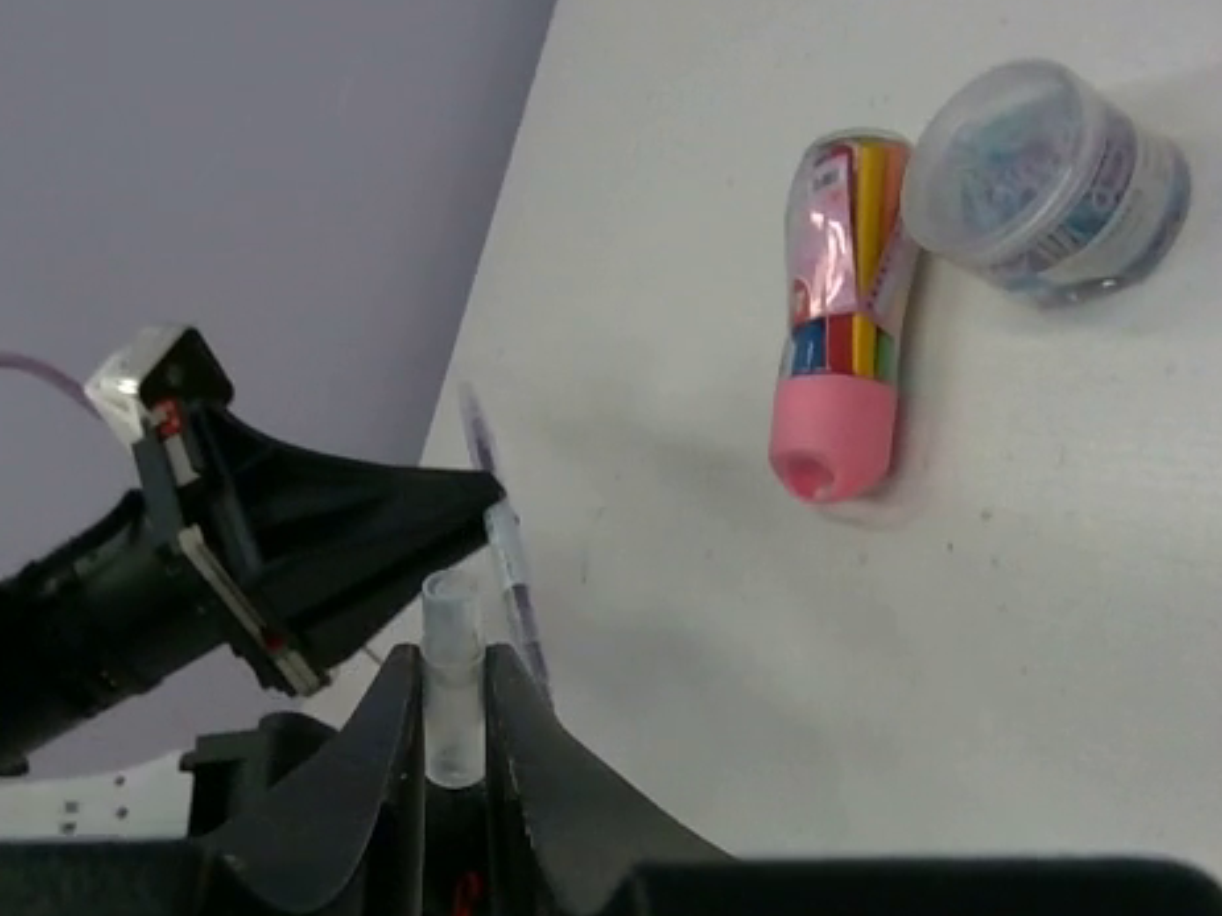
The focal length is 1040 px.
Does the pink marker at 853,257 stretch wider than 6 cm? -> no
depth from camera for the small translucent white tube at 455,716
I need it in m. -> approximately 0.147 m
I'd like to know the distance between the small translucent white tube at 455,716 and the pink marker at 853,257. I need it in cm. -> approximately 28.4 cm
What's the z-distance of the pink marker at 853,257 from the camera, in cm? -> approximately 36.4 cm
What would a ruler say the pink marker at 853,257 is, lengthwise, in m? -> approximately 0.132 m
